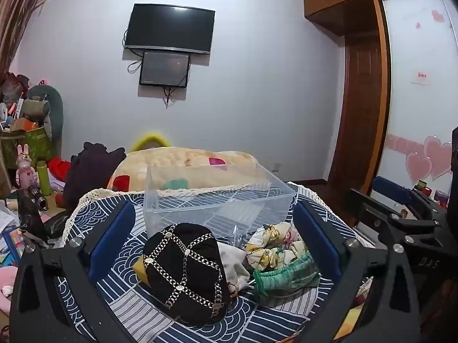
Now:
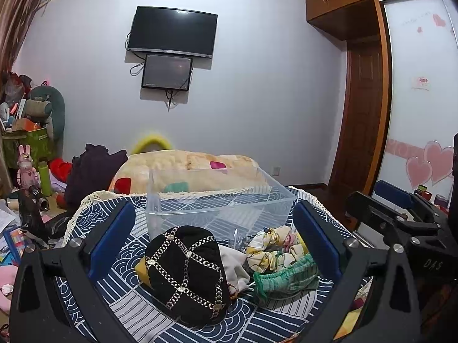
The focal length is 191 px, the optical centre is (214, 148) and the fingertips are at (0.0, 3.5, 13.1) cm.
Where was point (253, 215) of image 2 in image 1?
[253, 212]
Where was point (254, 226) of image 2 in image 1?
[254, 223]
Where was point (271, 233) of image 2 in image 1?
[271, 230]
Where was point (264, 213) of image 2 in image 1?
[264, 210]
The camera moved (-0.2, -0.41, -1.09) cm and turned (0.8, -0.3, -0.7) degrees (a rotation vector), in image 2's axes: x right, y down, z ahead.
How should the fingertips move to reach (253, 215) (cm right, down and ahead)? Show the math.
Same point in image 1: (253, 212)
Lens distortion: small
Corrected for the turn = (253, 212) rotated by (-0.8, 0.3, 0.7) degrees = (253, 216)
Shift in y = 216 - 215 = 1 px, too small to triangulate
Depth by eye ≈ 29.0 cm
Right of the camera ≈ 6.3 cm
Down from the camera ≈ 10.9 cm
Offset = (right, down, depth) - fingertips = (6.3, 10.9, 29.0) - (0.0, 3.5, 13.1) = (6.3, 7.4, 15.9) cm
Between the fingers? no
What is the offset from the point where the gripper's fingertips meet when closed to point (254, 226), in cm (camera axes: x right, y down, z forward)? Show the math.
Same point in image 1: (254, 223)
Lens distortion: small
Corrected for the turn = (254, 223) rotated by (-0.8, 0.3, 0.7) degrees = (254, 227)
Shift in y = 227 - 226 = 1 px, too small to triangulate
Depth by eye ≈ 30.0 cm
Right of the camera ≈ 6.7 cm
Down from the camera ≈ 13.4 cm
Offset = (right, down, depth) - fingertips = (6.7, 13.4, 30.0) - (0.0, 3.5, 13.1) = (6.7, 9.9, 16.9) cm
Between the fingers? no
